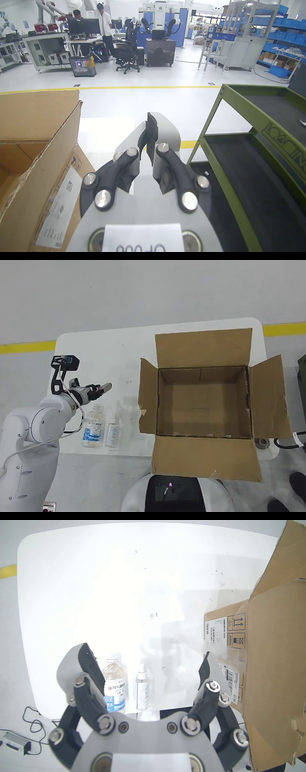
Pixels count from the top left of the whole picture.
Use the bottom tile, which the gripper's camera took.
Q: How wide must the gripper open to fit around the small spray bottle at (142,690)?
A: About 0.038 m across.
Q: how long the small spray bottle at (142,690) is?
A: Probably 0.154 m.
